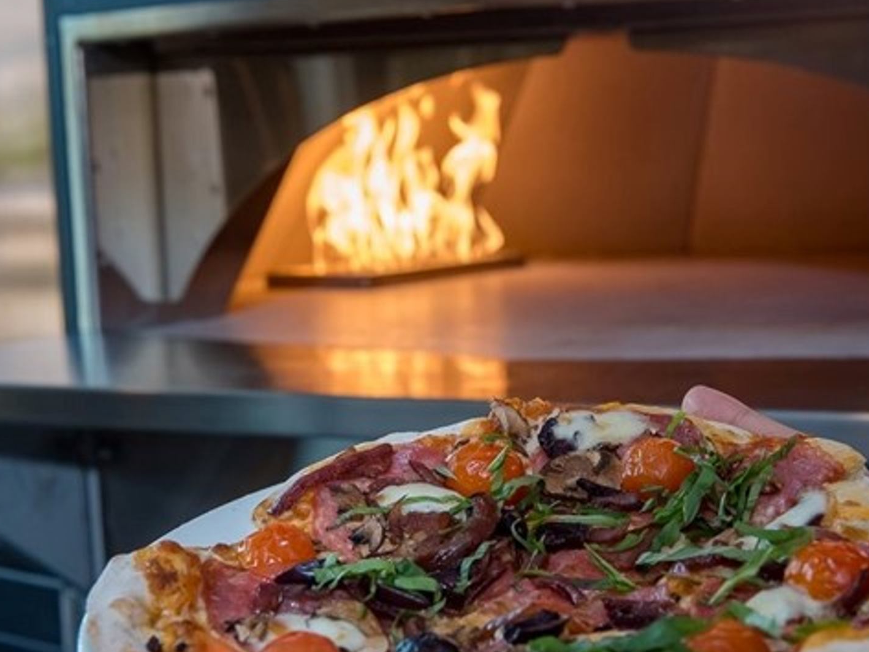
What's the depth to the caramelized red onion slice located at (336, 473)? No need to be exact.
34 inches

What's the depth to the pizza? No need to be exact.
30 inches

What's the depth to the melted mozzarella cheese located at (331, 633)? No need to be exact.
29 inches

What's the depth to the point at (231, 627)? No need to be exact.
30 inches

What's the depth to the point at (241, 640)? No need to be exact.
29 inches

